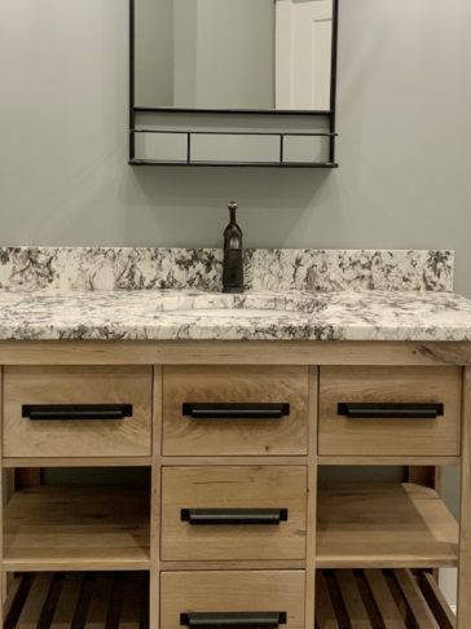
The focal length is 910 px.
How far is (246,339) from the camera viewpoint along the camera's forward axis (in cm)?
181

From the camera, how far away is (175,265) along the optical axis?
91.3 inches

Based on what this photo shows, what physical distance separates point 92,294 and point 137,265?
0.14 metres

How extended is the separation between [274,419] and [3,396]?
1.78ft

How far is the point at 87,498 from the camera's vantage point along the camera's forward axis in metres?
2.21

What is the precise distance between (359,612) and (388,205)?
38.9 inches

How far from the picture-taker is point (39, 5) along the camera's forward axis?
2.23 m

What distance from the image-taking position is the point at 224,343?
1819 millimetres

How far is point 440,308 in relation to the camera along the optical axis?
2.07m

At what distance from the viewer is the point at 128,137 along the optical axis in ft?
7.49

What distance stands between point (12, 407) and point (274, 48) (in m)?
1.08

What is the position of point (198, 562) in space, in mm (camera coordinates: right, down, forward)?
(-74, 499, 1896)

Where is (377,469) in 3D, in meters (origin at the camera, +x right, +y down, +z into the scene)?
(0.37, 0.40, 2.40)

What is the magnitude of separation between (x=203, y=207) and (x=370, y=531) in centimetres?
89

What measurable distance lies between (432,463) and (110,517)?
73 cm

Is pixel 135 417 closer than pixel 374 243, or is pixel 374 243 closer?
pixel 135 417

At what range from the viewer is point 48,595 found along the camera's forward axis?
7.36 ft

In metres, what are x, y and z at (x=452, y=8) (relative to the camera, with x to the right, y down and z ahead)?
(0.55, -0.78, 2.27)

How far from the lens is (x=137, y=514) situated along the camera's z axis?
2.12 metres

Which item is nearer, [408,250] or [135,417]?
[135,417]

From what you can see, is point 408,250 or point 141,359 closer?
point 141,359
